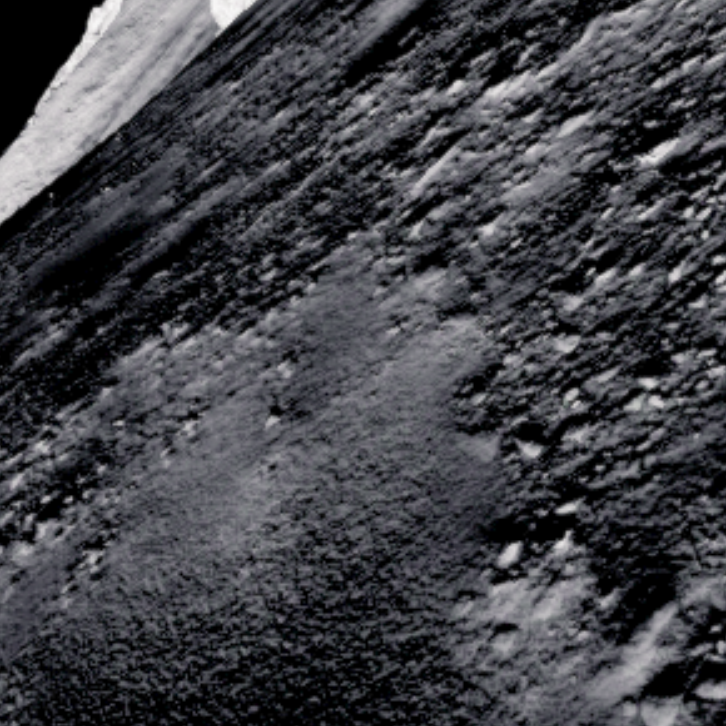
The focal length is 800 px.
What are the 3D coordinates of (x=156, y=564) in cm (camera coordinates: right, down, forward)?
(-45, 42, 194)

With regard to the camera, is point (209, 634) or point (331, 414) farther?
point (331, 414)

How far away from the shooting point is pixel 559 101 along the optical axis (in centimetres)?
196

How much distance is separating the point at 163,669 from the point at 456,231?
1.11 metres

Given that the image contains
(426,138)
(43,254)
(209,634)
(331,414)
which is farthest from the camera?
(43,254)

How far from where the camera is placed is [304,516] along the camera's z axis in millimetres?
1654

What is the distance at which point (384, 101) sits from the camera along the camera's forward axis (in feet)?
9.95

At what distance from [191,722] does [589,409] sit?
862 millimetres

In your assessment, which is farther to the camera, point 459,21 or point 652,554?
point 459,21

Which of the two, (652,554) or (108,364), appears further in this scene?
(108,364)

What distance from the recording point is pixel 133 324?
331cm

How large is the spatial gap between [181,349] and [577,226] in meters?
1.55

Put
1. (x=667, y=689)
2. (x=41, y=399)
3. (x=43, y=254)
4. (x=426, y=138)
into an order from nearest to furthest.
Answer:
(x=667, y=689) → (x=426, y=138) → (x=41, y=399) → (x=43, y=254)

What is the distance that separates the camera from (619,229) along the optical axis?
1.49 metres

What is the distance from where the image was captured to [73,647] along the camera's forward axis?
1960 millimetres

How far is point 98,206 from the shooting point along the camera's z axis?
6.24m

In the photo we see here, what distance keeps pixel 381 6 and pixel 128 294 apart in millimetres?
1975

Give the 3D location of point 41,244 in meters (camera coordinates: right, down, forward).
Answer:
(-2.59, -1.02, 6.75)

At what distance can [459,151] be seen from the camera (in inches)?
88.2

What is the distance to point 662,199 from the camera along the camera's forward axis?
4.72 ft

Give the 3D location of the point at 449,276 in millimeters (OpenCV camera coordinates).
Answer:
(205, -209, 1858)

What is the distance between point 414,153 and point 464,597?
5.27 feet

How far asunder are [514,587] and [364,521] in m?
0.41
